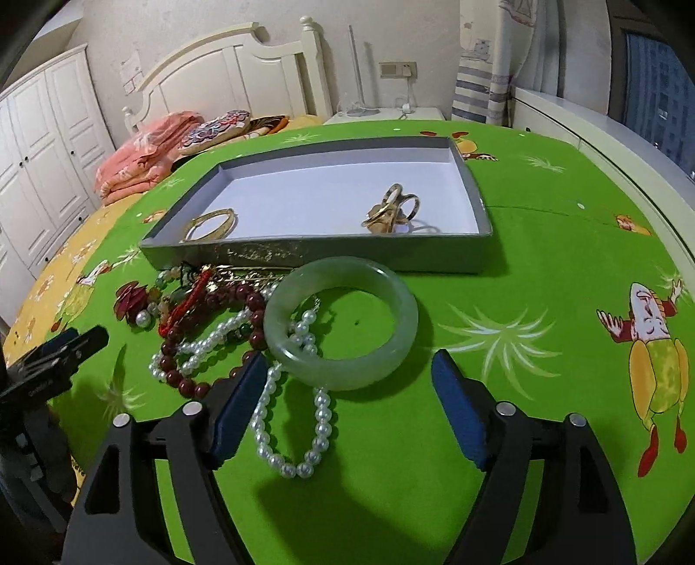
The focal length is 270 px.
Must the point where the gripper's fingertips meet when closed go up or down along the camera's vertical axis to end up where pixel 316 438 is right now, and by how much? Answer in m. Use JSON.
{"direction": "down", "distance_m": 0.031}

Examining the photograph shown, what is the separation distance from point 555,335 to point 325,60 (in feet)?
4.621

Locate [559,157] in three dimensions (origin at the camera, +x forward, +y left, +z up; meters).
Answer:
(0.271, -0.312, 0.193)

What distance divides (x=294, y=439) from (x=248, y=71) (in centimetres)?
155.7

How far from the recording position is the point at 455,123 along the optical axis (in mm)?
370

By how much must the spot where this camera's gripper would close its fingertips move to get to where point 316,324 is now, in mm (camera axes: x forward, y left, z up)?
(22, 20, 15)

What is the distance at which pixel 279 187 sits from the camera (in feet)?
0.885

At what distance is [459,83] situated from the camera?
0.724 metres

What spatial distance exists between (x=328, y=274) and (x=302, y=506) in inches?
4.84

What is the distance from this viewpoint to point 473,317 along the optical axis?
0.137m

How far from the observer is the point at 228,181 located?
30.9 cm

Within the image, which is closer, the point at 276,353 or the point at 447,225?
the point at 276,353

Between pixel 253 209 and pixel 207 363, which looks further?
pixel 253 209

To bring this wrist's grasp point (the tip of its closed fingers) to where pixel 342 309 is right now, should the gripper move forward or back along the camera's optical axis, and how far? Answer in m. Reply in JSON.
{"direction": "forward", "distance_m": 0.026}

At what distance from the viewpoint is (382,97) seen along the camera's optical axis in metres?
1.054

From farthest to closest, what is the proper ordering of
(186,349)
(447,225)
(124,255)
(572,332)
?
1. (124,255)
2. (447,225)
3. (186,349)
4. (572,332)

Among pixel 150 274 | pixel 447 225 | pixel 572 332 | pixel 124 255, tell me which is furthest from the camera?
pixel 124 255

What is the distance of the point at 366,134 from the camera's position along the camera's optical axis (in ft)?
1.191

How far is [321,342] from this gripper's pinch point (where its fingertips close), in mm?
22

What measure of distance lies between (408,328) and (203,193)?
28.9cm

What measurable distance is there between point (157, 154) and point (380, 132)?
1251 millimetres

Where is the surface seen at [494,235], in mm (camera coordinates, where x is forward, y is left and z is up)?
(177, -108, 39)

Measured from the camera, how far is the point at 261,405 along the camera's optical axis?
120 mm

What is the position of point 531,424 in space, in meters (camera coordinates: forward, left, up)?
(0.064, -0.059, -0.045)

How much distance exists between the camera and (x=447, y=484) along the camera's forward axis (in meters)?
0.085

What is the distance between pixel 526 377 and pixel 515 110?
835 mm

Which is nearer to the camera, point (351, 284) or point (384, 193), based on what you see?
point (351, 284)
